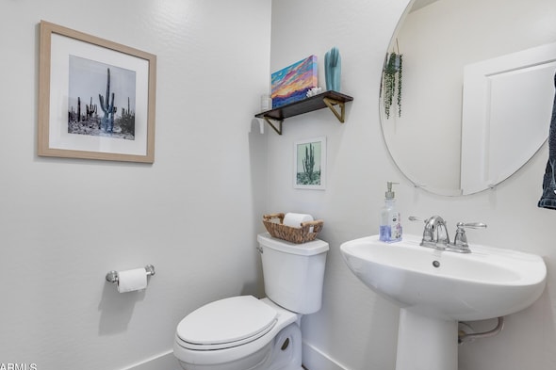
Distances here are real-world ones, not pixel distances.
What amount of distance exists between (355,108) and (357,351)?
1.20 m

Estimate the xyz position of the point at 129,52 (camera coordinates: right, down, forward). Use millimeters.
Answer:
(-740, -662, 1340)

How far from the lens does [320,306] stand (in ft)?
4.84

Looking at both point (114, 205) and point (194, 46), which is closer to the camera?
point (114, 205)

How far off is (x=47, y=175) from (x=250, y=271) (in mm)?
1216

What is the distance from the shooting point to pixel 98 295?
1282 millimetres

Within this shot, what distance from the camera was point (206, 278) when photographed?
162 centimetres

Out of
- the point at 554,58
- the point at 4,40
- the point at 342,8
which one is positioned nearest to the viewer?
the point at 554,58

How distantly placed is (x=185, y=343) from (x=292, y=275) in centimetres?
57

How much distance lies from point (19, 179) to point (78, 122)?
329mm

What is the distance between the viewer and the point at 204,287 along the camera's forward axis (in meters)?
1.61

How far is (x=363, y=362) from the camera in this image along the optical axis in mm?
1317

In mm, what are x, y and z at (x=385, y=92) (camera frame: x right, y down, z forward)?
(489, -420, 1253)

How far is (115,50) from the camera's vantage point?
1.31m

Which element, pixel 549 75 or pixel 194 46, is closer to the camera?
pixel 549 75

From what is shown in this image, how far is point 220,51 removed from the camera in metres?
1.66

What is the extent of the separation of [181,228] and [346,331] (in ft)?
3.39

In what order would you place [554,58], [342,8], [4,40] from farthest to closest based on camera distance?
[342,8], [4,40], [554,58]

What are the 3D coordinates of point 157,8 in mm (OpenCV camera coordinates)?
(-642, -939, 1437)

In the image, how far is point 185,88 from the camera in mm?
1533

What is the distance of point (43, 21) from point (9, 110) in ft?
1.34

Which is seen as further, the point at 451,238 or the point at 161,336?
the point at 161,336

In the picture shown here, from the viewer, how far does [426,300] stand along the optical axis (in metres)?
0.78
